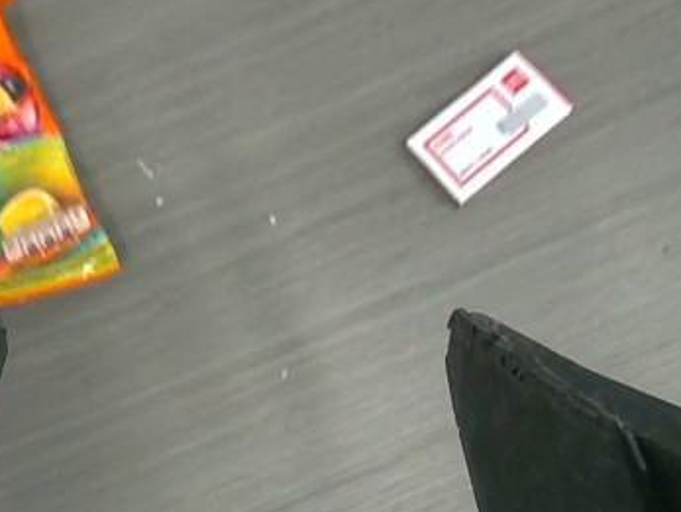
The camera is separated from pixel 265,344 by 14 in.
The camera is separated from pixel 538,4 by 15 in.
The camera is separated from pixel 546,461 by 4 in.
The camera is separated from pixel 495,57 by 15 in.
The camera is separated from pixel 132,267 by 14 in.
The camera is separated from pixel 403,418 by 14 in.
